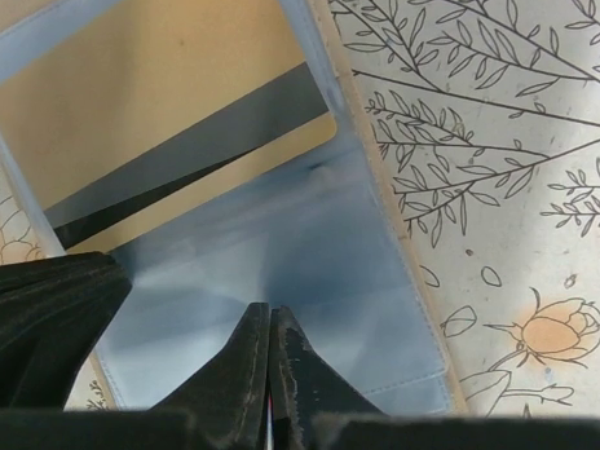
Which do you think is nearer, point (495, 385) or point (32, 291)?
point (32, 291)

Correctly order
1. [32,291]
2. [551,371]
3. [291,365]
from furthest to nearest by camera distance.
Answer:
1. [551,371]
2. [32,291]
3. [291,365]

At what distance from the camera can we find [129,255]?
15.9 cm

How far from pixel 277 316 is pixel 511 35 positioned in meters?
0.08

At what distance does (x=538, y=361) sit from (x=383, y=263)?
0.05 m

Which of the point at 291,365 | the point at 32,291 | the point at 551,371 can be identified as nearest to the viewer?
the point at 291,365

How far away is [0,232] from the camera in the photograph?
0.17 metres

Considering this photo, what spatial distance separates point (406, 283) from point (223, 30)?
80 mm

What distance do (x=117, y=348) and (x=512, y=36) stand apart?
0.450 feet

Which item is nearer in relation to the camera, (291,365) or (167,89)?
(291,365)

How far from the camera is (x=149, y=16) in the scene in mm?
145

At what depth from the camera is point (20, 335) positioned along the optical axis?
11.2 centimetres

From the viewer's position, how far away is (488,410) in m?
0.15

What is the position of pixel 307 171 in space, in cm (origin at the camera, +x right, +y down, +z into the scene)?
(0.2, -1.4, 14.5)

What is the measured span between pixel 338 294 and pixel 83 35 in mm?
98

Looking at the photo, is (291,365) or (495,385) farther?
(495,385)

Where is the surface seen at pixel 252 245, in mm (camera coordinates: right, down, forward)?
(-13, 6, 151)

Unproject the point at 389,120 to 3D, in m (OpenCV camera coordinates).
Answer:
(0.022, -0.026, 0.141)

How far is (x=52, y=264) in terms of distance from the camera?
139 mm

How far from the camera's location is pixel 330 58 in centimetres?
14.1

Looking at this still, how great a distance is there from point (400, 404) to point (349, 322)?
0.088 feet

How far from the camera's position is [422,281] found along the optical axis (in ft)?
0.48

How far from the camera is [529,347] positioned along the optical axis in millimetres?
144
